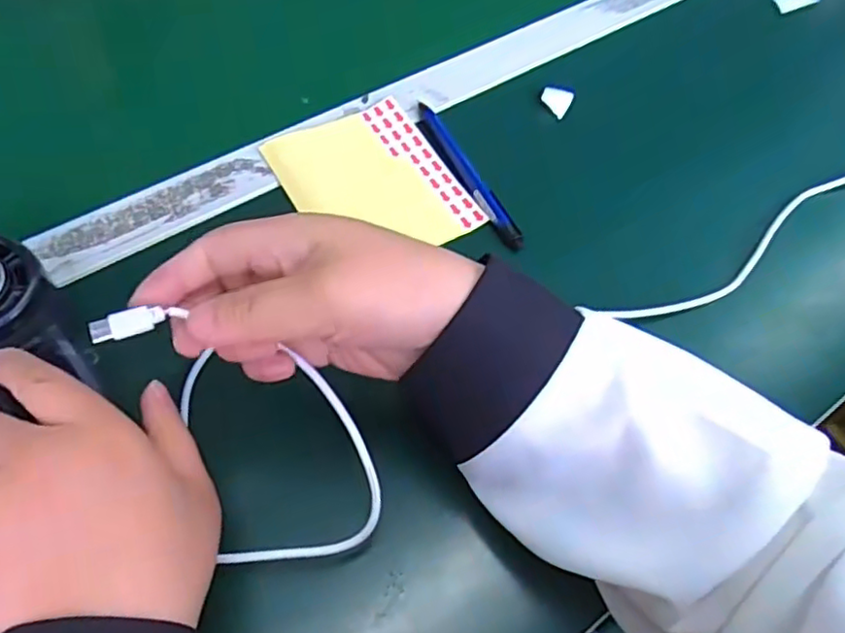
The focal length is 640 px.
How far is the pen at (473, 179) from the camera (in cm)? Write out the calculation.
Edges: (418, 107), (520, 249)
Actual span across the view ≈ 11.2 cm
Span in the image = sqrt((520 - 418)^2 + (249 - 107)^2) = 175 px
Distance from the camera = focal length * actual span / span in the image = 640 * 11.2 / 175 = 41.0 cm
